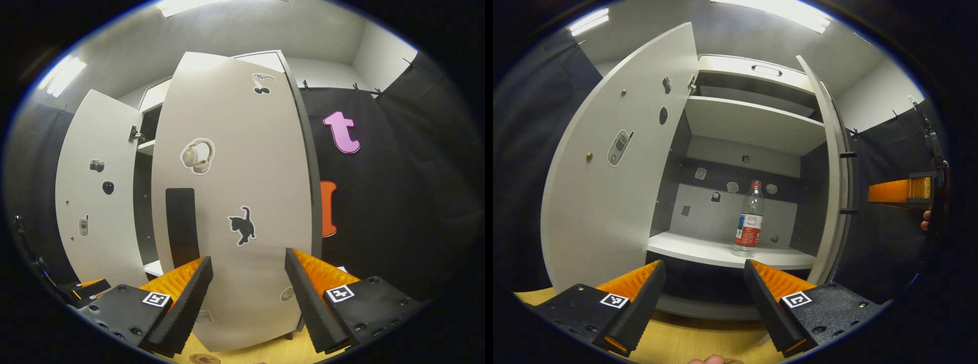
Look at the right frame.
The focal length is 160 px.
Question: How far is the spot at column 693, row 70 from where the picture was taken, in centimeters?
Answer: From where the picture was taken, the spot at column 693, row 70 is about 34.4 cm away.

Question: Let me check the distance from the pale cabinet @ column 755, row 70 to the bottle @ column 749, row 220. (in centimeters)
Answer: The direct distance between the pale cabinet @ column 755, row 70 and the bottle @ column 749, row 220 works out to 50.6 cm.

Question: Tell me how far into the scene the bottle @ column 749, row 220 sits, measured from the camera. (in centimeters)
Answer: Relative to the camera, the bottle @ column 749, row 220 sits at a depth of 39.2 cm.

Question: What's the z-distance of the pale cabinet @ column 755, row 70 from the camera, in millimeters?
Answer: The z-distance from the camera to the pale cabinet @ column 755, row 70 is 398 mm.

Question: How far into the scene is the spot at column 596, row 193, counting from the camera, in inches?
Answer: The camera is separated from the spot at column 596, row 193 by 4.8 in.

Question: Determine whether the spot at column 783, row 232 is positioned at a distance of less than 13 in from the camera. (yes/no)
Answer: No

